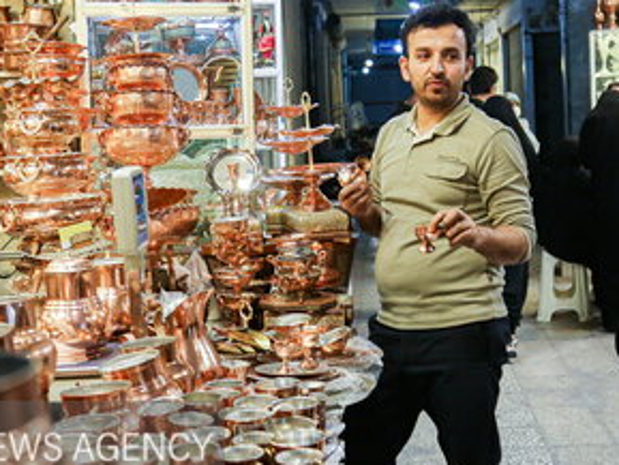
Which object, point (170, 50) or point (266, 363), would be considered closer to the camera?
point (266, 363)

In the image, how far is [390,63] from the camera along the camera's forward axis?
2930 centimetres

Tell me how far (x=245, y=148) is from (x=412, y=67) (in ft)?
3.11

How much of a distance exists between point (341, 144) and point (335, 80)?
5.64m

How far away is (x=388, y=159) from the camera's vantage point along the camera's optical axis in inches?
107

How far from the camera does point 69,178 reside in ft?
6.93

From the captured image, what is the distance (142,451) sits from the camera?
3.62 feet

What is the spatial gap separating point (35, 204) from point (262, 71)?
306cm

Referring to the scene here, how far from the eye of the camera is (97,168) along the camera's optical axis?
102 inches

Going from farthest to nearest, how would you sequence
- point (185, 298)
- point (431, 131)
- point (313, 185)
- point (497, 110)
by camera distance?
point (497, 110) → point (313, 185) → point (431, 131) → point (185, 298)

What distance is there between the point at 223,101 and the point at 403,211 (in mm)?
1153

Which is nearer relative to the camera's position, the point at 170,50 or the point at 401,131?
the point at 401,131

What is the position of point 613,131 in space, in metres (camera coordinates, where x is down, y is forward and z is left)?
(-0.65, 5.62, -1.98)

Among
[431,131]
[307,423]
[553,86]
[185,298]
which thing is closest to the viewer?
[307,423]

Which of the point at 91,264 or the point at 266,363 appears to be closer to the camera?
the point at 91,264

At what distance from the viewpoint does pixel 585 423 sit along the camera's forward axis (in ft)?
14.4

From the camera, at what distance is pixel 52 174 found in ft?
6.82

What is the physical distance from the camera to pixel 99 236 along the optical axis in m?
2.22

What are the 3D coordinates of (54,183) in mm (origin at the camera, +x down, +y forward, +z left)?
(-112, 2085, 567)

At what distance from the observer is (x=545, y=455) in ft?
13.2

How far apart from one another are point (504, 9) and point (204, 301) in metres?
17.1

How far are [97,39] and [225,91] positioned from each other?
499mm

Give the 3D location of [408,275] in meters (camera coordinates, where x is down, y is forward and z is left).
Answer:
(0.12, 2.57, -0.29)
